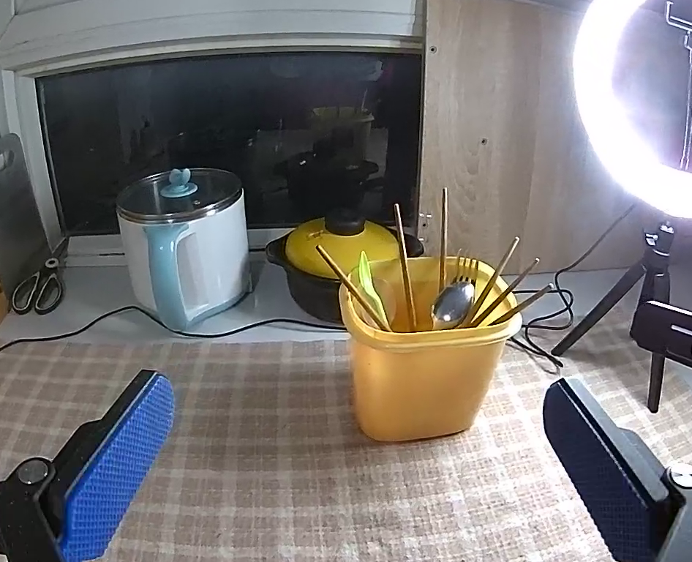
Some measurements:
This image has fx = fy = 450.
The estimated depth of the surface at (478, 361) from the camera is 35.1 cm.
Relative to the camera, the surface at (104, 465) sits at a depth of 7.5 cm.
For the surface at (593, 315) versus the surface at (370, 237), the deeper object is the surface at (370, 237).
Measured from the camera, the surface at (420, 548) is 31.3 cm away.
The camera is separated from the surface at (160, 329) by 54.0 cm.
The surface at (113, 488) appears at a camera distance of 7.6 cm.
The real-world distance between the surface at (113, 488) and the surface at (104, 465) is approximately 0.6 cm.
